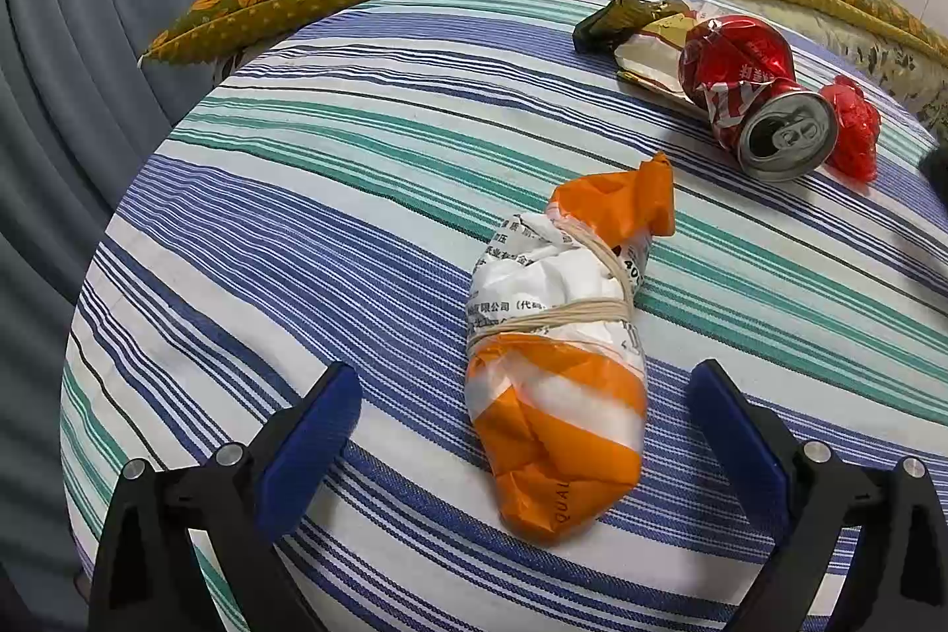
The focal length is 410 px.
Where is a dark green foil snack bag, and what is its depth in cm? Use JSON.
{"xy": [621, 19], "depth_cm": 20.3}
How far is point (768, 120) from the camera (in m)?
0.136
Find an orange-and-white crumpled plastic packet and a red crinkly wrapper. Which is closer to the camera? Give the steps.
Orange-and-white crumpled plastic packet: at (562, 366), depth: about 8.0 cm
Red crinkly wrapper: at (855, 135), depth: about 15.8 cm
Comparison: 8.0 < 15.8
Closer to the camera: orange-and-white crumpled plastic packet
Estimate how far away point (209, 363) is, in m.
0.109
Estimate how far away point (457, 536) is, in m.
0.086
